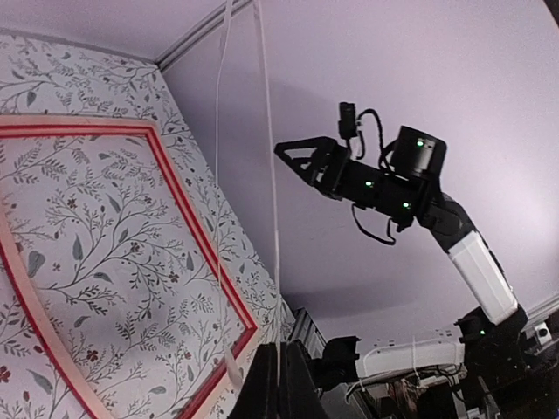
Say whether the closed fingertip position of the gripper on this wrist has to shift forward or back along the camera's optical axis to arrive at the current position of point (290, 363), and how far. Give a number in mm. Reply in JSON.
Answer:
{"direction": "back", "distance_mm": 17}

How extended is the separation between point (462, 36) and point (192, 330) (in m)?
0.761

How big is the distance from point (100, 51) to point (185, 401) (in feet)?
2.009

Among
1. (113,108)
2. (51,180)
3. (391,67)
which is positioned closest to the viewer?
(51,180)

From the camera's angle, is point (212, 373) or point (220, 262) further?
point (220, 262)

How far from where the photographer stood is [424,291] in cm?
62.7

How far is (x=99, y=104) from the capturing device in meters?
0.413

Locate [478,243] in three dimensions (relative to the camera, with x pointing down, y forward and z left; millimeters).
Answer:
(54, 347, -280)

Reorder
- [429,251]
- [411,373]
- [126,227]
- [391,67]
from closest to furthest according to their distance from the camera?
[126,227] → [391,67] → [429,251] → [411,373]

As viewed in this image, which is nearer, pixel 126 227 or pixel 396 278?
pixel 126 227

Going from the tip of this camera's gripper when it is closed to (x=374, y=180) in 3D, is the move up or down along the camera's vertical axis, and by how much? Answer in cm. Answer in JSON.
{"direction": "up", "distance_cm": 8.5}

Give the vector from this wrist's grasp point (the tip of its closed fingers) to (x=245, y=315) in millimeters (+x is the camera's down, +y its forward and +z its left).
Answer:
(144, 409, 55)

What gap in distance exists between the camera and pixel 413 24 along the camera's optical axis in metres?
0.511

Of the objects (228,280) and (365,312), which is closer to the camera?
(228,280)

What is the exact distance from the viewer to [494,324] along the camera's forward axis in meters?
0.362

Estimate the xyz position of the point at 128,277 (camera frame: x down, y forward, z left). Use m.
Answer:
(0.092, 0.341, 0.189)

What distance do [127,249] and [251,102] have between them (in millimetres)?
439

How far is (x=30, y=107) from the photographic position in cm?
28.8

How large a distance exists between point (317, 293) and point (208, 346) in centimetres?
36.7

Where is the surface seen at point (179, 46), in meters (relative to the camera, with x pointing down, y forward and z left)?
(-0.395, 0.642, 0.242)

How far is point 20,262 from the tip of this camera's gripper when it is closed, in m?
0.270

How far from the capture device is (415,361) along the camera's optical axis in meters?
0.422

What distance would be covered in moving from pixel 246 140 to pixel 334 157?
0.345 metres

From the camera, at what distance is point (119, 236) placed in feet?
1.172

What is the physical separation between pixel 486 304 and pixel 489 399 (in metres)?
0.452

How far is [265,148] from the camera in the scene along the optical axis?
668 mm

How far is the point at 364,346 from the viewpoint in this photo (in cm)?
47.2
